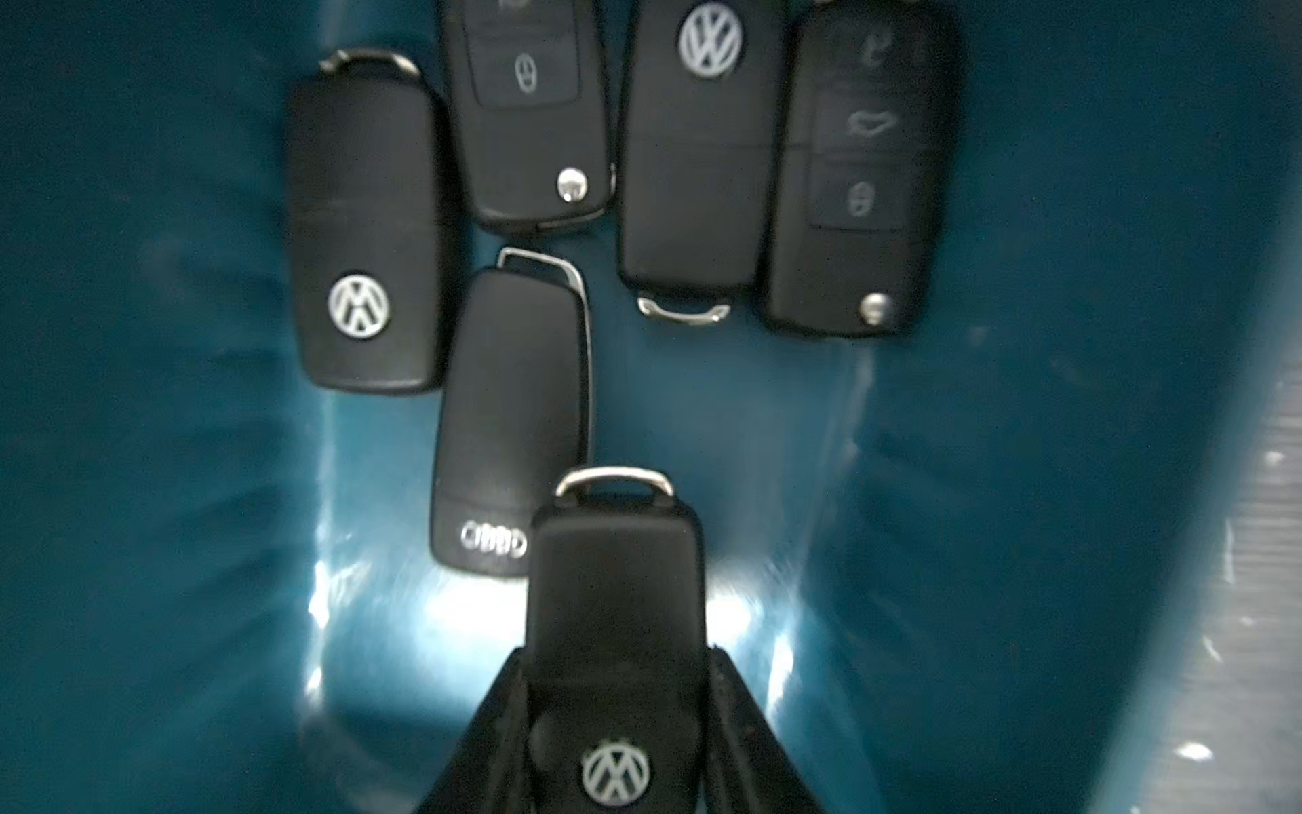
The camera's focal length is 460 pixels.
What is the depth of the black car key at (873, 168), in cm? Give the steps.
Real span ~ 3.3 cm
Edges: (781, 157), (944, 177)
Span in pixels = sqrt((944 - 781)**2 + (177 - 157)**2) = 164 px
Distance from the camera = focal length * real span / span in pixels = 460 * 3.3 / 164 = 9.3 cm
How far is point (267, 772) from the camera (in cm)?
11.5
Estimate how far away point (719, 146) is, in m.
0.090
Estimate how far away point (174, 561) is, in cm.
8.9
